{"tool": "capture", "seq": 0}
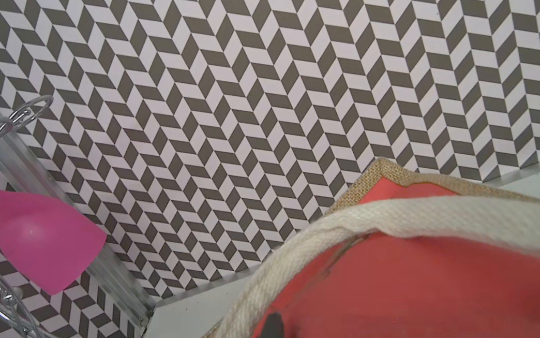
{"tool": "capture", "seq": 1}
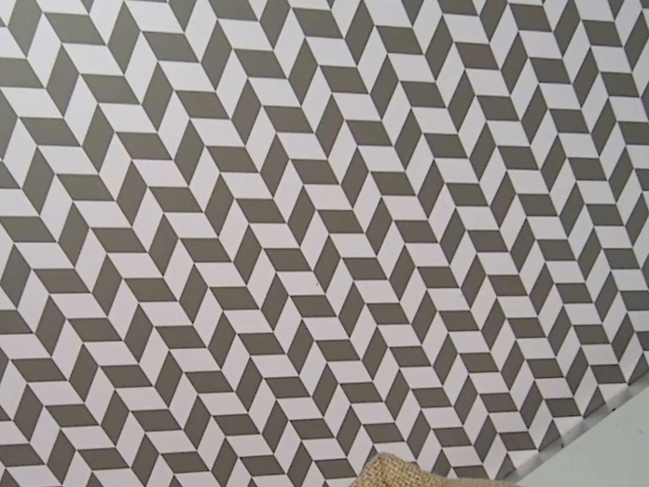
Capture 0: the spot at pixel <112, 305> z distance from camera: 22.2 inches
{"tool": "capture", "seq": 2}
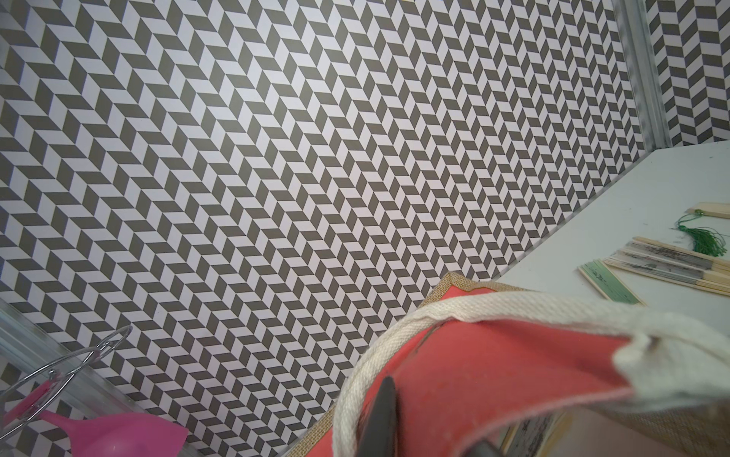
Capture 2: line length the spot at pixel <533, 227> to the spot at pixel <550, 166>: 5.1 inches
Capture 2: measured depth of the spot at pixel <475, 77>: 18.8 inches
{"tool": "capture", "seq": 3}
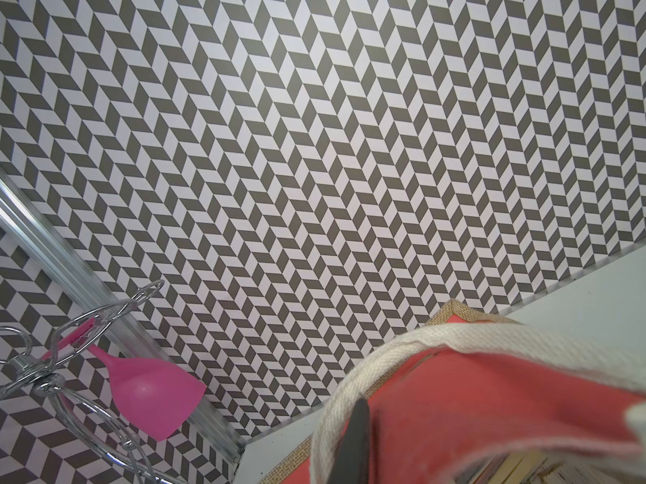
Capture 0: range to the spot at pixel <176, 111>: 17.1 inches
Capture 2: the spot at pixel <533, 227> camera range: 22.8 inches
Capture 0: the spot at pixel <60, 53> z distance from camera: 15.8 inches
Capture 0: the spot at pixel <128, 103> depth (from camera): 17.0 inches
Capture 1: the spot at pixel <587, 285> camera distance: 22.6 inches
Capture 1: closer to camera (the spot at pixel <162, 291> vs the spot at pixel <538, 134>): The spot at pixel <162, 291>
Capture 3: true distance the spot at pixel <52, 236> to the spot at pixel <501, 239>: 27.8 inches
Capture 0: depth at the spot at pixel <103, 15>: 14.9 inches
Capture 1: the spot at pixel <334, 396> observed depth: 19.6 inches
